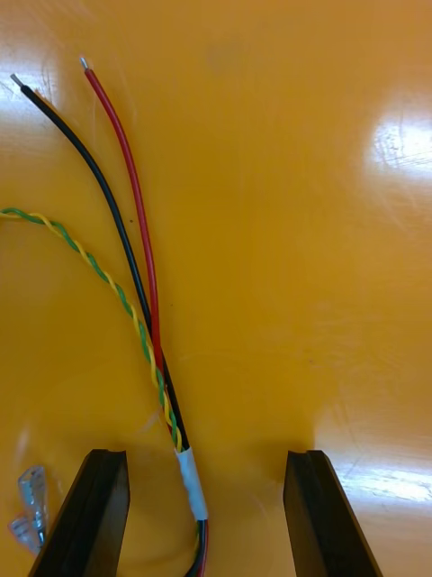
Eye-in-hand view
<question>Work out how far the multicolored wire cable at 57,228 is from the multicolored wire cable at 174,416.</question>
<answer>approx. 6.0 centimeters</answer>
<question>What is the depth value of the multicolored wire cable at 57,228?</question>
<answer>approx. 9.1 centimeters</answer>
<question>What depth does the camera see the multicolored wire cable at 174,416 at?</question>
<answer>approx. 10.1 centimeters</answer>
